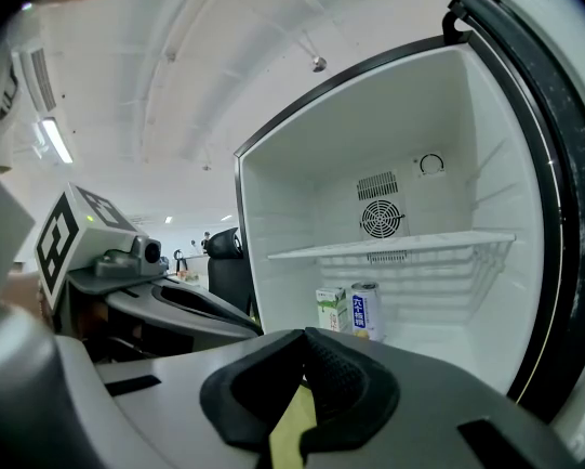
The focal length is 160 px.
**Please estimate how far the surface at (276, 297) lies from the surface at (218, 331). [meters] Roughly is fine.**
approx. 0.24 m

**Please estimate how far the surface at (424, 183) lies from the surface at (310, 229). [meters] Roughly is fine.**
approx. 0.28 m

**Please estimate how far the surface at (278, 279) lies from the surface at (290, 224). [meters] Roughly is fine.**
approx. 0.13 m

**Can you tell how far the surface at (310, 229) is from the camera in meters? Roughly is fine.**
approx. 0.42 m

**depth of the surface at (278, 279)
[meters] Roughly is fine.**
approx. 0.33 m

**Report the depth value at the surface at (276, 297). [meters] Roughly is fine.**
approx. 0.32 m

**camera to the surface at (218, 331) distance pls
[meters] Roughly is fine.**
approx. 0.08 m

